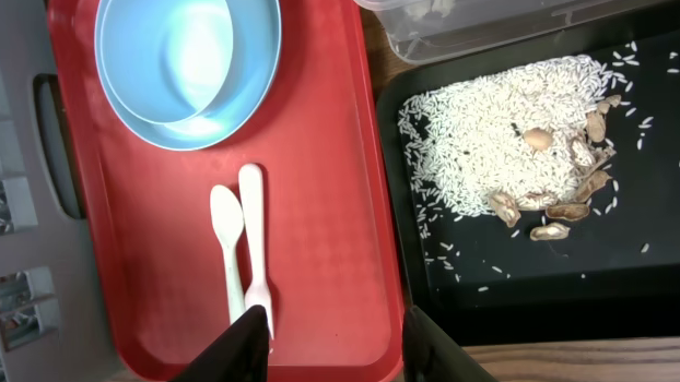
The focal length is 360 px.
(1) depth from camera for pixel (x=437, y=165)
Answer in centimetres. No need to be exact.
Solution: 27 centimeters
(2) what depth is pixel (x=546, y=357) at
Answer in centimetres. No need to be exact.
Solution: 26 centimeters
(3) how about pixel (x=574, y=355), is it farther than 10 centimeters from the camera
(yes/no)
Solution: yes
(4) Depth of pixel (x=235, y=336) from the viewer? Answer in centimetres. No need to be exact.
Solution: 7 centimeters
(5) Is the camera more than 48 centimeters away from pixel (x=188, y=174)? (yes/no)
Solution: no
